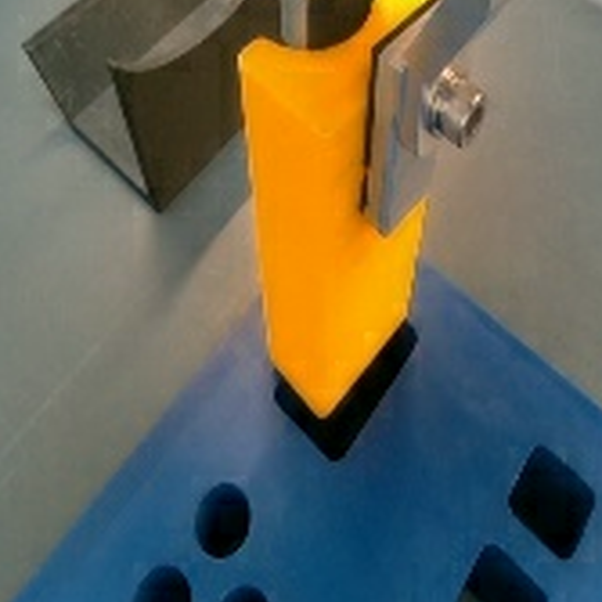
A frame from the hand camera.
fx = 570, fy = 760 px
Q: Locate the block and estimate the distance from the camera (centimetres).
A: (326, 232), 13.8 cm
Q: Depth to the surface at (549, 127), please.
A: 32.2 cm
